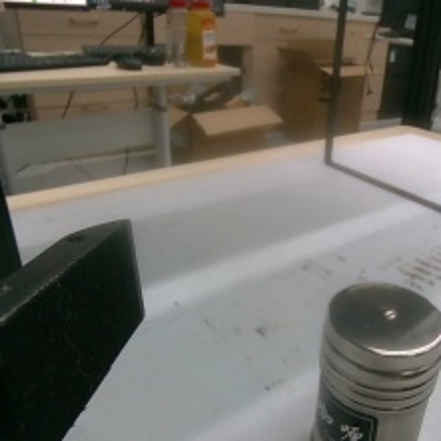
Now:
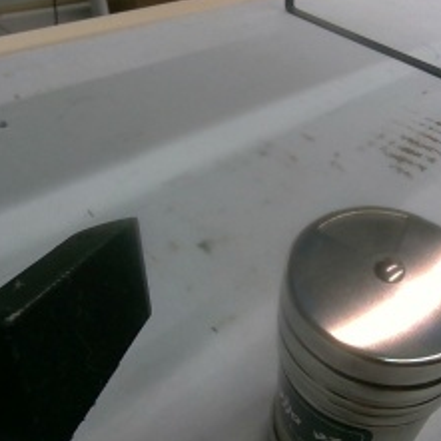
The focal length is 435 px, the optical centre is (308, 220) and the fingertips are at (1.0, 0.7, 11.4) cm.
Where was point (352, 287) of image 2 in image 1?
[366, 320]
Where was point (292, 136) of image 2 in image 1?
[328, 256]
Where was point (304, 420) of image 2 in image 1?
[335, 417]
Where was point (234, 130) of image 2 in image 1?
[283, 250]
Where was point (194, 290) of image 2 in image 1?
[252, 360]
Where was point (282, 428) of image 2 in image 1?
[318, 438]
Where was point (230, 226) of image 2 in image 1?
[280, 318]
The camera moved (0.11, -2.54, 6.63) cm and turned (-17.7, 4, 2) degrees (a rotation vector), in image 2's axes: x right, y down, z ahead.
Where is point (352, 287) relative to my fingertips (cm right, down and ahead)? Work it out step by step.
Match in image 1: (366, 320)
Lens distortion: small
Without the rotation = (366, 320) rotated by (17.7, -4, -2) degrees = (335, 182)
Disparity in y = 182 − 287 = -105 px
Pixels from centre = 182 − 220 = -38 px
Depth = (focal length × move down − pixels from centre × move ahead) / disparity = (435 × (-2.54) − (-38) × 6.63) / (-105) = (-1104.9 − (-251.94)) / (-105) = -852.96 / (-105) = 8.1 cm
Right of the camera = (x − centre x) × depth / focal length = (352 − 308) × 8.1 / 435 = 0.8 cm
Down from the camera = (y − centre y) × depth / focal length = (287 − 220) × 8.1 / 435 = 1.2 cm
From the fingertips = (right, down, depth) − fingertips = (0.8, 1.2, 8.1) − (1.0, 0.7, 11.4) = (-0.2, 0.5, -3.3) cm
Is that point where the fingertips would close? maybe
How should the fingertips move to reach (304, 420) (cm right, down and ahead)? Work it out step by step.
Match in image 1: (335, 417)
Lens distortion: small
Without the rotation = (335, 417) rotated by (17.7, -4, -2) degrees = (307, 270)
Disparity in y = 270 − 420 = -150 px
Pixels from centre = 270 − 220 = 50 px
Depth = (focal length × move down − pixels from centre × move ahead) / disparity = (435 × (-2.54) − 50 × 6.63) / (-150) = (-1104.9 − 331.5) / (-150) = -1436.4 / (-150) = 9.6 cm
Right of the camera = (x − centre x) × depth / focal length = (304 − 308) × 9.6 / 435 = -0.1 cm
Down from the camera = (y − centre y) × depth / focal length = (420 − 220) × 9.6 / 435 = 4.4 cm
From the fingertips = (right, down, depth) − fingertips = (-0.1, 4.4, 9.6) − (1.0, 0.7, 11.4) = (-1.1, 3.7, -1.8) cm
Is that point where the fingertips would close? no
